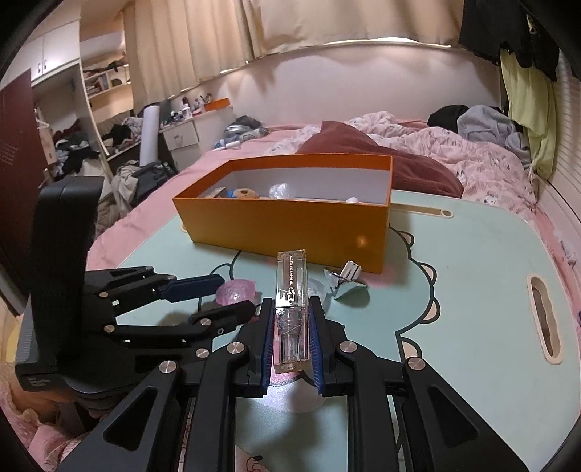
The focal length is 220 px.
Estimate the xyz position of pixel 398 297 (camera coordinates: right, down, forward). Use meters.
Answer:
(0.087, 0.041, 0.164)

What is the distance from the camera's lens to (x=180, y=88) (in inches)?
53.85

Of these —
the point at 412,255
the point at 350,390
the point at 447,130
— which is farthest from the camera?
the point at 447,130

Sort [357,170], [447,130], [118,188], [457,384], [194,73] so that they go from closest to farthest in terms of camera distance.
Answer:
1. [457,384]
2. [357,170]
3. [447,130]
4. [194,73]
5. [118,188]

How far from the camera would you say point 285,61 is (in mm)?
1070

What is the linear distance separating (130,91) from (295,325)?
8.882ft

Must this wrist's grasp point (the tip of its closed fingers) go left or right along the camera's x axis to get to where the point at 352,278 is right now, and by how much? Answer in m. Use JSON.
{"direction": "right", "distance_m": 0.047}

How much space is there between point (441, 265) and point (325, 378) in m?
0.173

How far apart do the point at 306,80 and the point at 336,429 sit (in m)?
1.543

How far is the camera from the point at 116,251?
64.3 centimetres

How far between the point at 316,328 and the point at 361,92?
1.400 m

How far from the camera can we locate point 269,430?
0.102 metres

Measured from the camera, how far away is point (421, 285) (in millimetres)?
166

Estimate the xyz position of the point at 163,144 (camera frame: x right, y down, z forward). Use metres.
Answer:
(-1.014, -0.816, 1.439)

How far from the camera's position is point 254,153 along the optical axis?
115.0 centimetres

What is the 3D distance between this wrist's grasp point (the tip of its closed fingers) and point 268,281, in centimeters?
7.9

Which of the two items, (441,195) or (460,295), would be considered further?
(441,195)

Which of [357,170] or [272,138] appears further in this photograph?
[272,138]

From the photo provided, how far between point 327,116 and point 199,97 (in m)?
1.112

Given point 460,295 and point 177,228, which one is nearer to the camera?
point 460,295

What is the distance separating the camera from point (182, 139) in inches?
51.97

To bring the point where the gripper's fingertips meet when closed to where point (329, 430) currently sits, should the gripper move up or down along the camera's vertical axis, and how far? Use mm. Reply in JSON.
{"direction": "down", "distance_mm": 71}

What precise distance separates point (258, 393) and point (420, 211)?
10.70 inches

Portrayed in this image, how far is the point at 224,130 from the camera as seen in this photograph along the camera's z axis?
56.69 inches

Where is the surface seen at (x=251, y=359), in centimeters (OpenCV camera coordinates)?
(-1.5, 4.2, 7.5)

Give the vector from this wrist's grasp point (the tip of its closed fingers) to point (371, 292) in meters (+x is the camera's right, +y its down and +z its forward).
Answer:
(0.065, 0.001, 0.045)

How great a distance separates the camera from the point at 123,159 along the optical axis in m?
1.457
